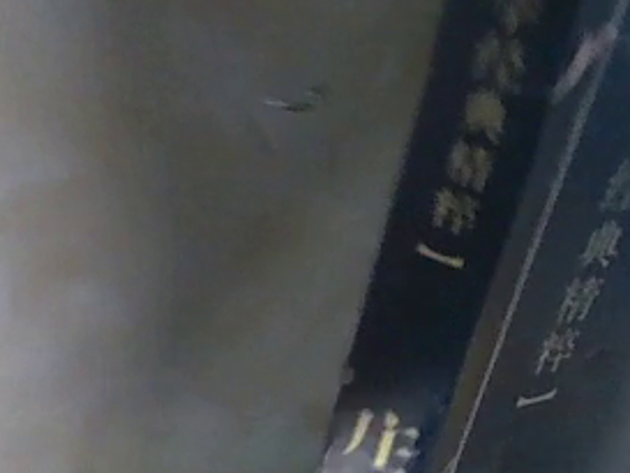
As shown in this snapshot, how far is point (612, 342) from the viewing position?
0.294 ft

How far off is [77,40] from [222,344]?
0.204 ft

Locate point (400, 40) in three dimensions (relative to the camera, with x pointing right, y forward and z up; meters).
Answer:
(0.012, 0.131, 0.028)

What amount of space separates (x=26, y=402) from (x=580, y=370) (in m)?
0.07

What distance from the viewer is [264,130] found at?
0.393ft

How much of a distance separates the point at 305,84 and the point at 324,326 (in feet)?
0.17

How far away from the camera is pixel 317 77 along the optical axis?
0.12m

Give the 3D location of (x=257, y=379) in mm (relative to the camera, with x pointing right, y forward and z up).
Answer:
(-10, 154, -24)

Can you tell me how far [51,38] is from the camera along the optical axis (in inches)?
3.50

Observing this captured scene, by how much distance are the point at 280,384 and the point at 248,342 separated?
18mm

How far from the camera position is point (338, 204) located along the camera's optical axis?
14.2 centimetres

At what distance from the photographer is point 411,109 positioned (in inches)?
5.67

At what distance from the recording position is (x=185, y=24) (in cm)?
10.1

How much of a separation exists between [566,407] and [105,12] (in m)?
0.06

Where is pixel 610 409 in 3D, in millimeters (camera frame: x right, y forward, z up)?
(31, 95, -18)

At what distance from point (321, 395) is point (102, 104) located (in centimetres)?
9.3

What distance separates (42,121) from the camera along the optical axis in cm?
9.3

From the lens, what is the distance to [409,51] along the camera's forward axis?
0.441ft
